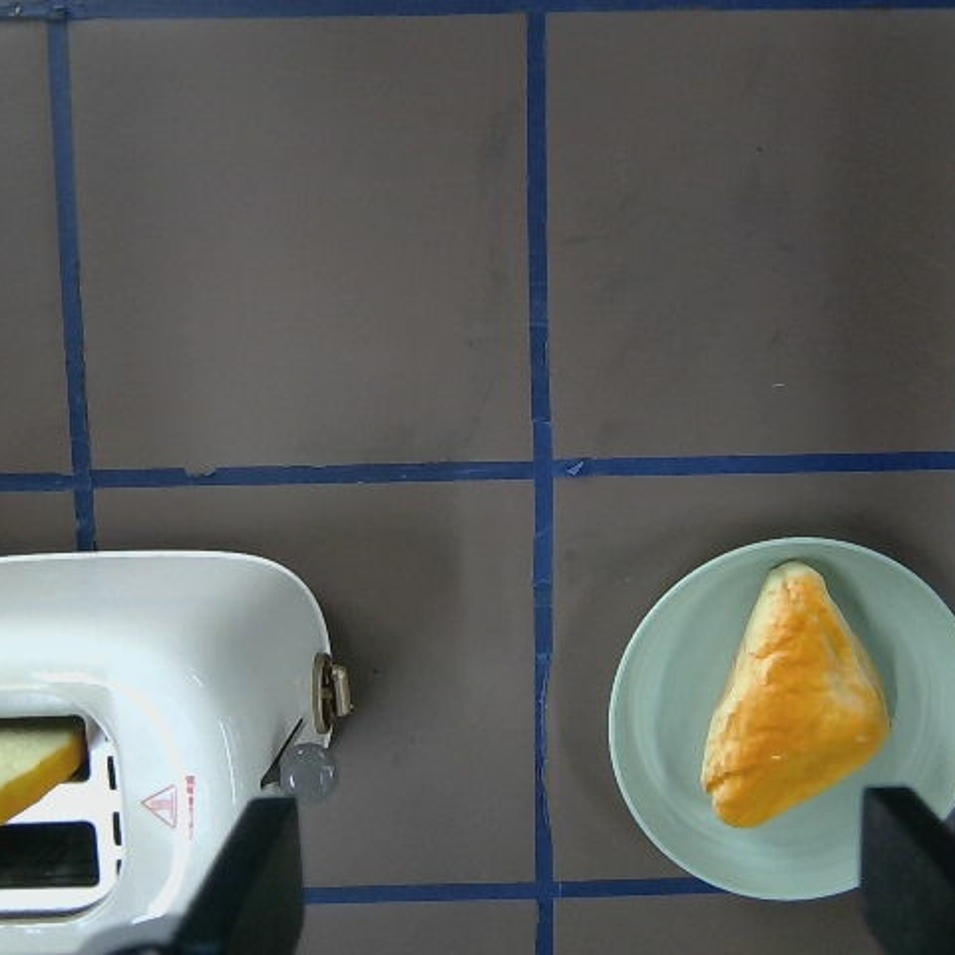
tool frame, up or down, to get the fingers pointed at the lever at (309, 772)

Down.

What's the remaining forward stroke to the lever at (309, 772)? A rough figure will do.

20 centimeters.

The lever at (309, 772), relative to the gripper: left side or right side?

Left.

